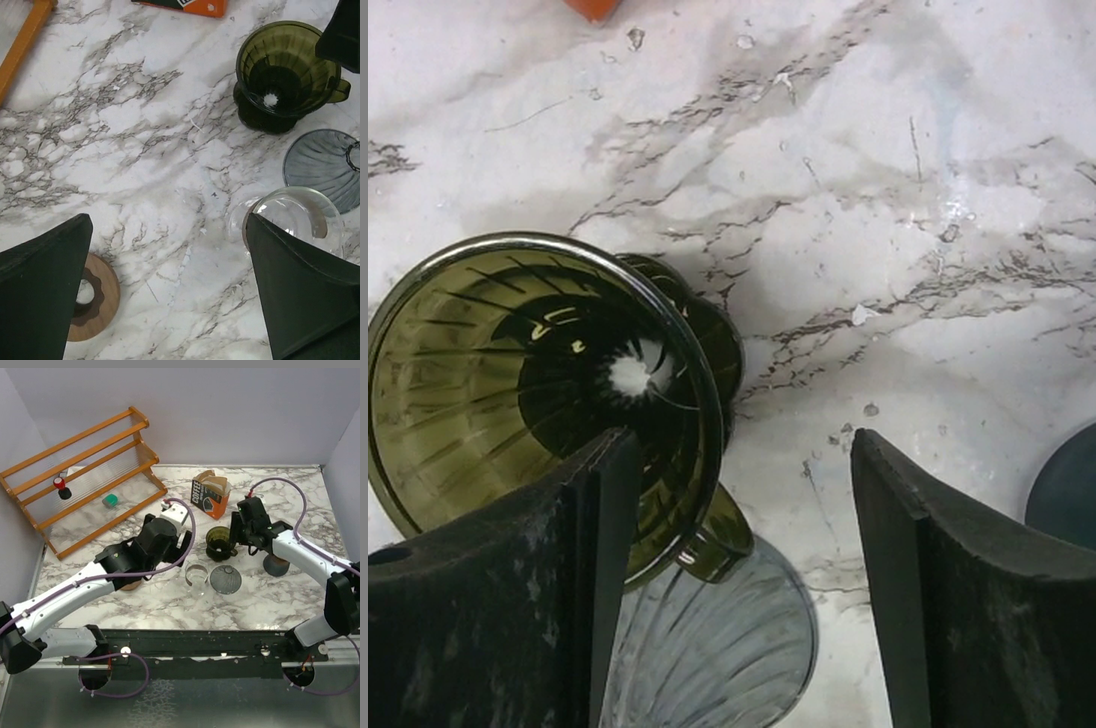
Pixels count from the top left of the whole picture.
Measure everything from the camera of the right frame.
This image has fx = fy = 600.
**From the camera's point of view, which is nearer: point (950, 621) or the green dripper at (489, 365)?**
point (950, 621)

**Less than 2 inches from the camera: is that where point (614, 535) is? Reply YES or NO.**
NO

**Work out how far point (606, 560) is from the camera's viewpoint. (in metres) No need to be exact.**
approx. 0.12 metres

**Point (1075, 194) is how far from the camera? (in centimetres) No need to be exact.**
approx. 21 centimetres

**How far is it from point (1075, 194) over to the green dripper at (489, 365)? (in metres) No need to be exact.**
approx. 0.21 metres

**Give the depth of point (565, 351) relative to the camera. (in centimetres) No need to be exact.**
approx. 23 centimetres

